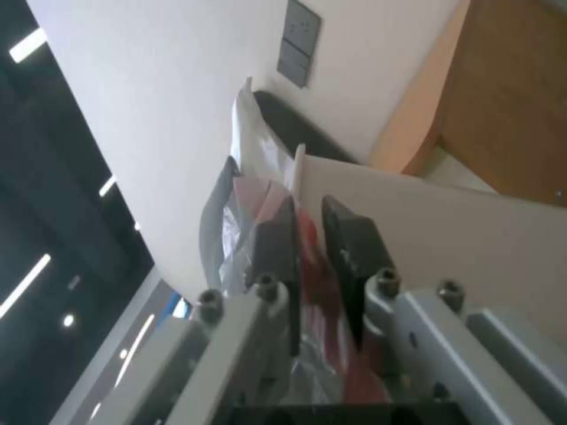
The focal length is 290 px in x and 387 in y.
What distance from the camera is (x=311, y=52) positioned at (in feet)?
2.426

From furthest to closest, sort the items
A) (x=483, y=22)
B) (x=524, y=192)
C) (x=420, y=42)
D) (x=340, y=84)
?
(x=340, y=84) > (x=420, y=42) > (x=483, y=22) > (x=524, y=192)

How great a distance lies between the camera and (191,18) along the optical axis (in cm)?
88.8

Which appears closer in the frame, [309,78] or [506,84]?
[506,84]

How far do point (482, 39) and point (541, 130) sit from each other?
0.121 metres

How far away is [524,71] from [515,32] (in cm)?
6.2

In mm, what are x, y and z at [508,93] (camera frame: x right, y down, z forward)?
(293, -117, 368)

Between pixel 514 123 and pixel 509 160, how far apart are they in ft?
0.167

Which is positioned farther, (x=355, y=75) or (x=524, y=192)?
(x=355, y=75)

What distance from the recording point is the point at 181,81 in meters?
1.093

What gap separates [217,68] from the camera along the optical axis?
3.126ft

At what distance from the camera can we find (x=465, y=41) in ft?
1.268

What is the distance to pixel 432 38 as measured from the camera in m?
0.576

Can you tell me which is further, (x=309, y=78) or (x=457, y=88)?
(x=309, y=78)

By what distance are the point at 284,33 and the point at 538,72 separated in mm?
541

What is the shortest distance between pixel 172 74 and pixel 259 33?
1.556 feet

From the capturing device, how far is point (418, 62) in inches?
24.28

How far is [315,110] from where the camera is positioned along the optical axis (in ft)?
2.793

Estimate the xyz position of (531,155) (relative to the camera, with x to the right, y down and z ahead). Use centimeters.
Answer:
(29.6, -5.2, 33.8)

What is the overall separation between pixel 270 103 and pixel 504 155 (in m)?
0.691

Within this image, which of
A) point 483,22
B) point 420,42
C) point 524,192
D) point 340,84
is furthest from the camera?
point 340,84

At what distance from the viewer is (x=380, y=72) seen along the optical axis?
0.680 metres

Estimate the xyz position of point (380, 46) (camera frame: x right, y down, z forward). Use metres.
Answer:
(0.220, -0.282, 0.644)
